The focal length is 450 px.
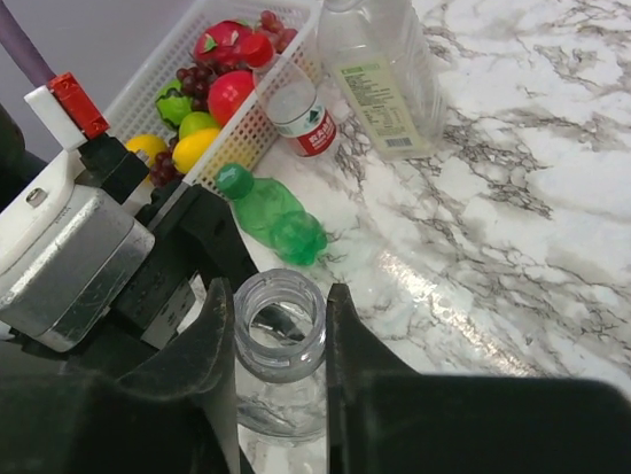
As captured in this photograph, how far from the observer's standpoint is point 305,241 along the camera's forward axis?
483mm

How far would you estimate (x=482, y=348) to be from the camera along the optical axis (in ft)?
1.316

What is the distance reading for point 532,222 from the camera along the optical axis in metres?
0.429

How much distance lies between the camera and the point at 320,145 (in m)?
0.542

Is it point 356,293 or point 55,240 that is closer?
point 55,240

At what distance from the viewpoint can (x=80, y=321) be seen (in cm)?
12.6

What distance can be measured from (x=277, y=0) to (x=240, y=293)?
0.574 meters

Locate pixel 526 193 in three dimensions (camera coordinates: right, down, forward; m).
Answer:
(0.206, -0.043, 0.443)

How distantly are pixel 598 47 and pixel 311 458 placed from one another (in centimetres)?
51.3

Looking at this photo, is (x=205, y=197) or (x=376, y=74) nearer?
(x=205, y=197)

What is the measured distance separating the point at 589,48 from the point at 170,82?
0.563 m

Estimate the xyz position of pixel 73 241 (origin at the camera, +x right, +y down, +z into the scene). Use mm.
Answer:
(-64, 1, 117)

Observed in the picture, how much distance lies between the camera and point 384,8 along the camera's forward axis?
0.369 meters

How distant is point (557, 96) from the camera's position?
0.472 meters

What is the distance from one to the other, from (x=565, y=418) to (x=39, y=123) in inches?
30.83

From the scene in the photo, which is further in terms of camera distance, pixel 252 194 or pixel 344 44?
pixel 252 194

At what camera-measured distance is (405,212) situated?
1.617ft

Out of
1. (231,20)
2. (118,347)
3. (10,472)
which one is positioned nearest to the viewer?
(10,472)

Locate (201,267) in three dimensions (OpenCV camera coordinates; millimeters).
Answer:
(-55, 15, 216)

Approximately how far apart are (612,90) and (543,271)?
20.5 centimetres

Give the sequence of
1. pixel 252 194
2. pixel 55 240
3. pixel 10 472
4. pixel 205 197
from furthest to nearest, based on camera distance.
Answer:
pixel 252 194, pixel 205 197, pixel 55 240, pixel 10 472

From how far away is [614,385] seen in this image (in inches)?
1.32

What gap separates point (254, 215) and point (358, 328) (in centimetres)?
33.7
